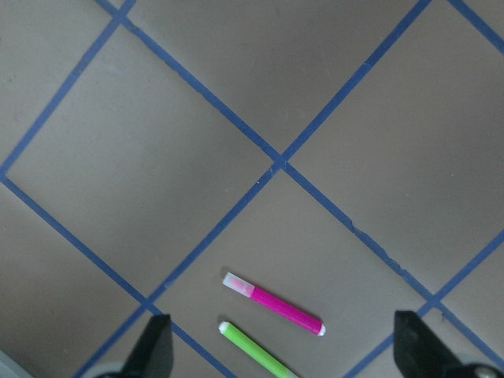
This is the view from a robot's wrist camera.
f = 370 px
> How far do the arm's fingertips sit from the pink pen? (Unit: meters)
0.283 m
